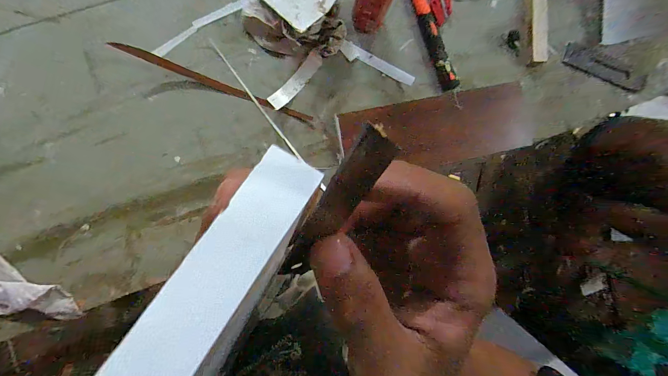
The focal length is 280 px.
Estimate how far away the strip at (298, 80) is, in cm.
48.0
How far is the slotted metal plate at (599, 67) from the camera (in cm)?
53.4
